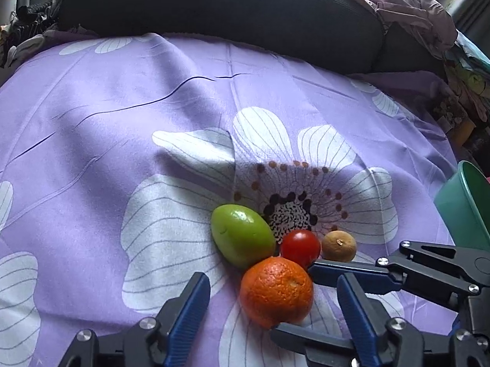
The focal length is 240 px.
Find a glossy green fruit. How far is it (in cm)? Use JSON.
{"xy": [242, 234], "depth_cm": 13.3}
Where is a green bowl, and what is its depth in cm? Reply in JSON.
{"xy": [466, 211], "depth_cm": 19.6}
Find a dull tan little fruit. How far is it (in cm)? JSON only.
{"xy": [339, 246], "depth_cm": 16.5}
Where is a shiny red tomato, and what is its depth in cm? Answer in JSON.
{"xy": [300, 248], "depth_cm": 15.4}
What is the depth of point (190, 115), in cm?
19.0
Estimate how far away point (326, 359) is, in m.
0.09
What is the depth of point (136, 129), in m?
0.15
